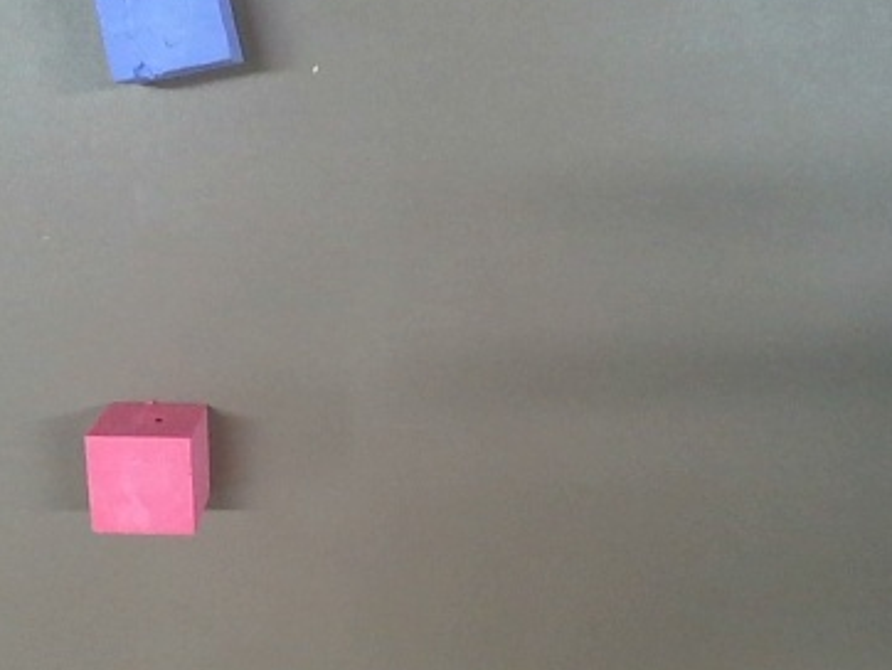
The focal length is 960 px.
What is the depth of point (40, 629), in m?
0.63
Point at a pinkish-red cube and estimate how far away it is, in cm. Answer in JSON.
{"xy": [149, 466], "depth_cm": 53.4}
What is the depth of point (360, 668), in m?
0.63
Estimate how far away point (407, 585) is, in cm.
61.0
